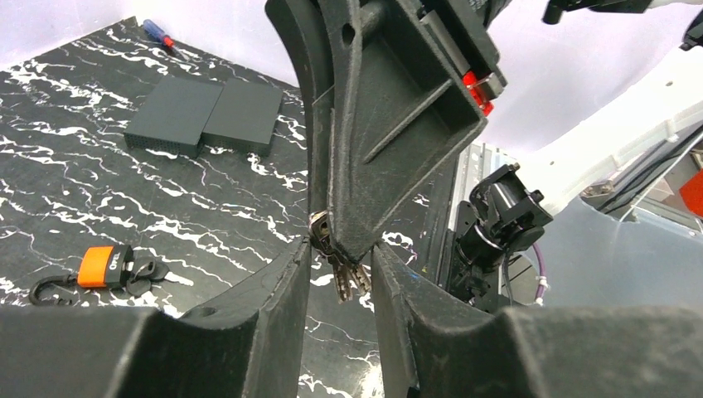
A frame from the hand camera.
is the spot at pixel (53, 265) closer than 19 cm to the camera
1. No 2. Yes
1.
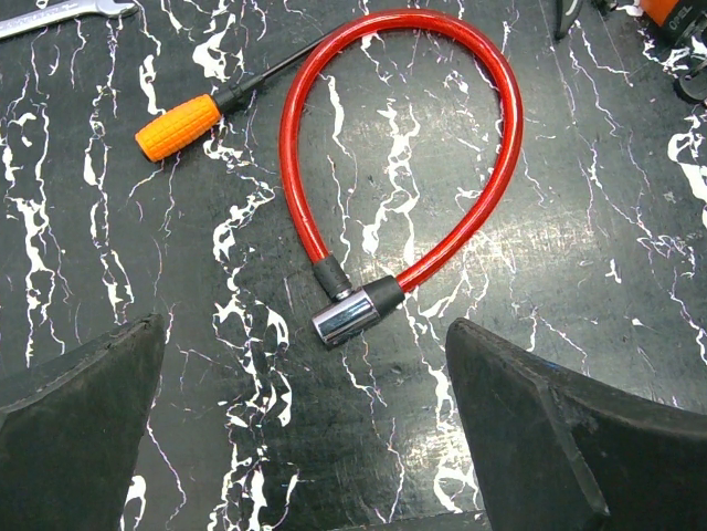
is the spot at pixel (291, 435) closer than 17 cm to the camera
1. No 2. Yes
1.
